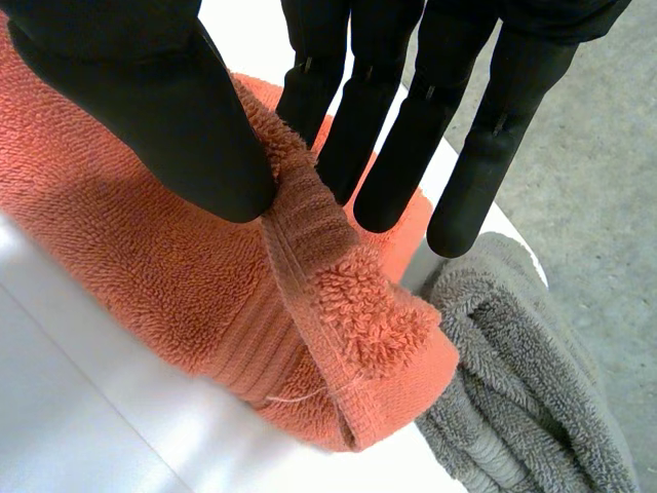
> Range to the orange towel at (155, 236), in cm? Leave out the unit.
16.0
> How far apart, point to point, are the surface at (142, 412) and the orange towel at (155, 236), in cm? Leave out the unit.
6.6
> Tell me the distance from the camera to the surface at (565, 101). Use cm. Leave out the unit.
51.0
> Estimate the distance that separates the surface at (297, 468) and the surface at (102, 212). Use cm. Leave out the unit.
13.4
> what is distance between the surface at (114, 312) and the surface at (565, 101)
Use cm. Leave out the unit.
56.5
> Is it the surface at (102, 212) or the surface at (297, 468) that's farther from the camera?
surface at (297, 468)
> Straight-line distance, the surface at (207, 370) to the surface at (578, 383), in cm? Leave out the unit.
19.2
> What is the depth value of the surface at (114, 312), in cm? Leave out the unit.
15.0
